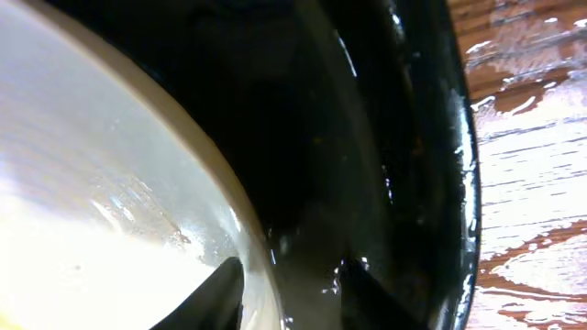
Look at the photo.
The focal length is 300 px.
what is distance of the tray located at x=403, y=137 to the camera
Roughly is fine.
7 cm.
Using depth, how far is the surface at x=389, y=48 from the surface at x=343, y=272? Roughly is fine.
6 cm.
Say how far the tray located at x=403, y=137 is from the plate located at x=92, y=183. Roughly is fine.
9 cm.
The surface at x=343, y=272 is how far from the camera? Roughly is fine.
9 cm.
